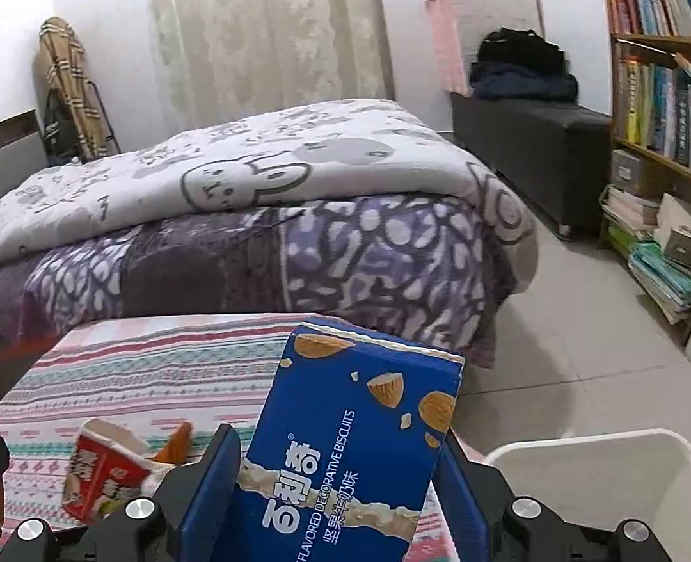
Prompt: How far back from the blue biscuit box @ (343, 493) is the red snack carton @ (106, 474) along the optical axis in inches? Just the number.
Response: 5.9

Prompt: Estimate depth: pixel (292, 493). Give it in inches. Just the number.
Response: 3.7

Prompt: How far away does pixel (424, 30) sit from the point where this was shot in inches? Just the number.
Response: 79.7

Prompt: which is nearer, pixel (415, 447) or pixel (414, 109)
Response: pixel (415, 447)

